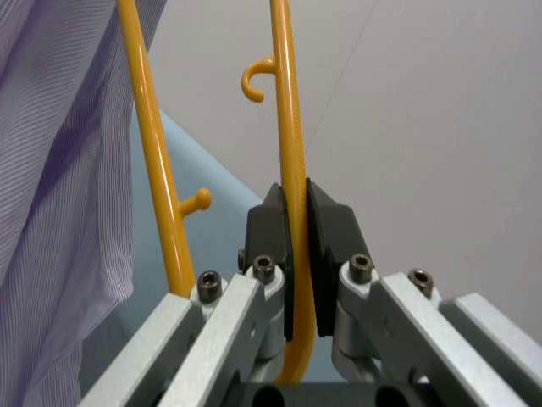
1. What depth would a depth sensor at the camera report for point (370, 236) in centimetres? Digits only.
62.3
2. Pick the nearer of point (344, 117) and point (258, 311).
point (258, 311)
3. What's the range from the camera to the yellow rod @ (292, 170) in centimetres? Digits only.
12.7
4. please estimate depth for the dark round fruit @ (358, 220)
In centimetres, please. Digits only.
Not in frame.
